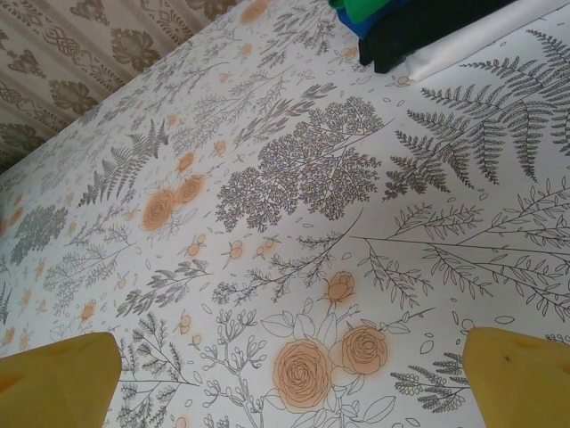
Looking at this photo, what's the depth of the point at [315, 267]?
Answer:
23 centimeters.
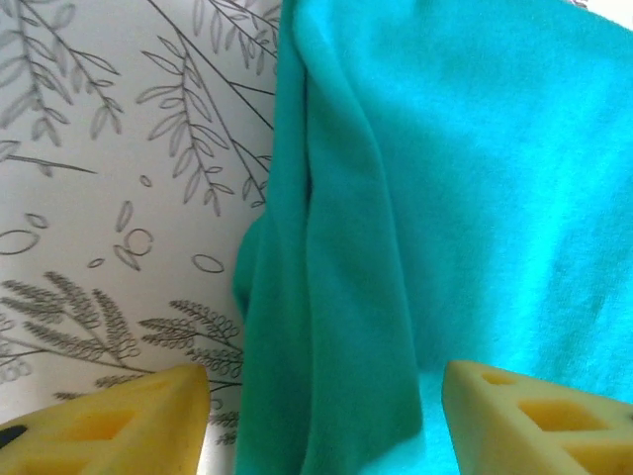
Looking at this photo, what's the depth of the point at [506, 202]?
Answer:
9 centimeters.
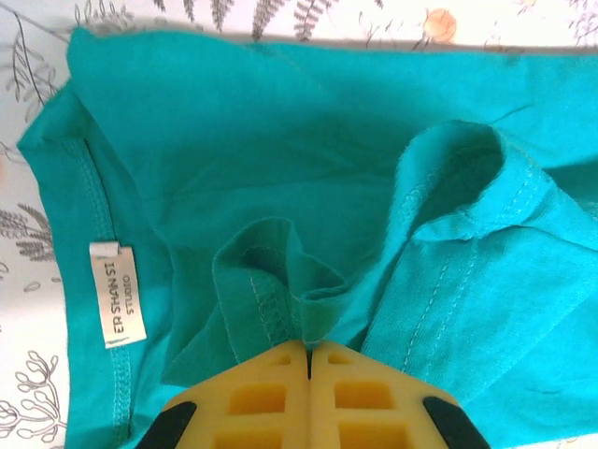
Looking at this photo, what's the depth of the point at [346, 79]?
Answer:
17 centimeters.
